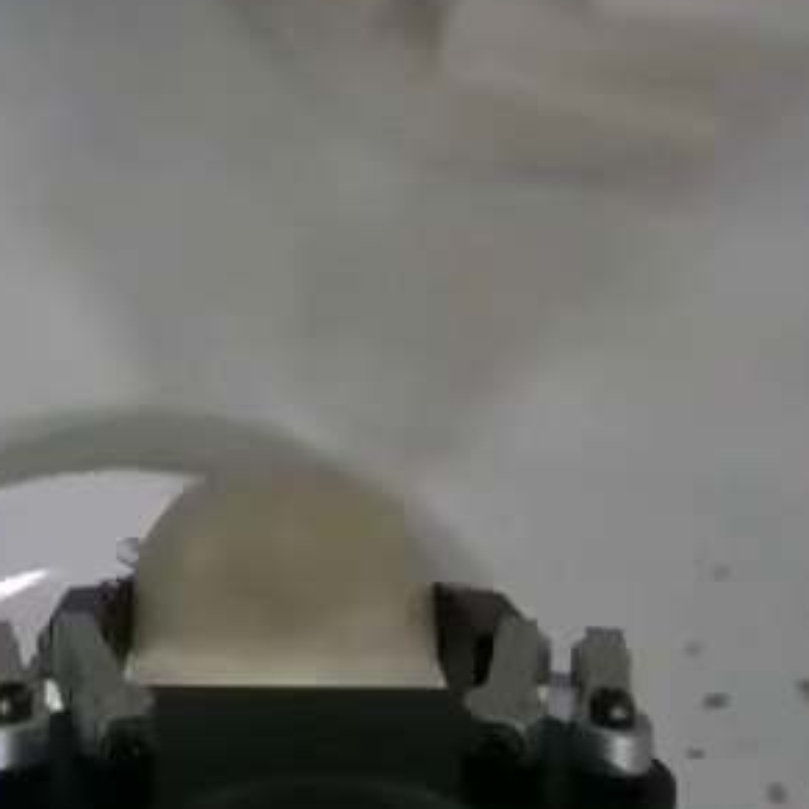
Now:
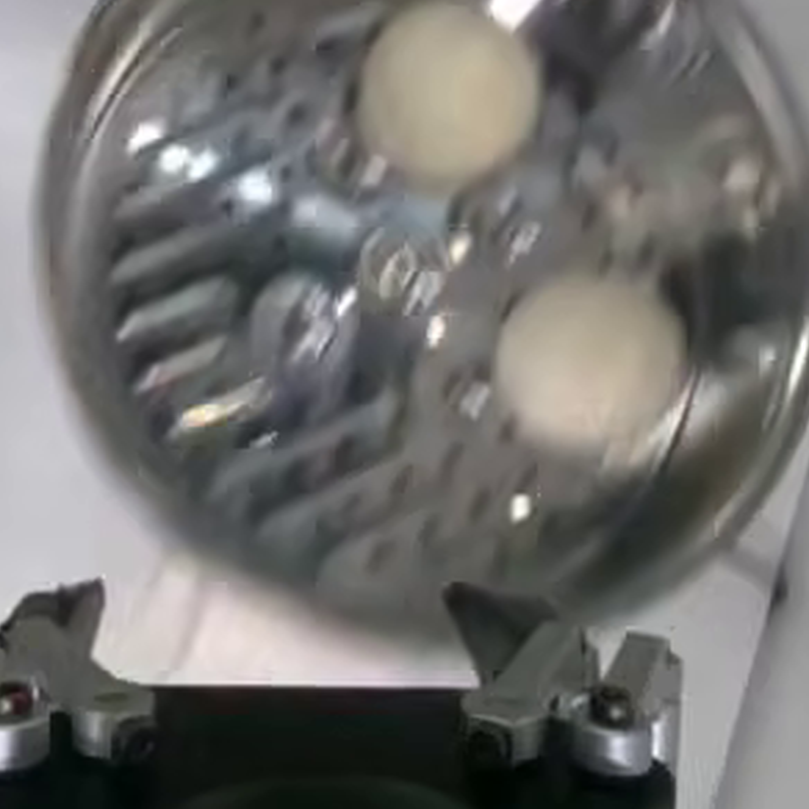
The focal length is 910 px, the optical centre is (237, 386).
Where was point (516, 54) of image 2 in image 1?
out of view
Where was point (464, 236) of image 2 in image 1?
out of view
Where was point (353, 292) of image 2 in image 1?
out of view
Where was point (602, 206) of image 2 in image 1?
out of view
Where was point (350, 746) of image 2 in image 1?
on the gripper
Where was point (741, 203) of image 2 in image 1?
out of view
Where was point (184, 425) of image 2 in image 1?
out of view
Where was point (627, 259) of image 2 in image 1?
out of view
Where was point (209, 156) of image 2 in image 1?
out of view
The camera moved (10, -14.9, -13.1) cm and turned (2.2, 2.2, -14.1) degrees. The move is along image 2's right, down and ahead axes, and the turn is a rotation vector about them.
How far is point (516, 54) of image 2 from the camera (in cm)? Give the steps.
Match in image 1: out of view, so can't triangulate
Depth ≈ 36.6 cm
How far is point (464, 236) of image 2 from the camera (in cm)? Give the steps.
Match in image 1: out of view, so can't triangulate
Depth ≈ 39.6 cm
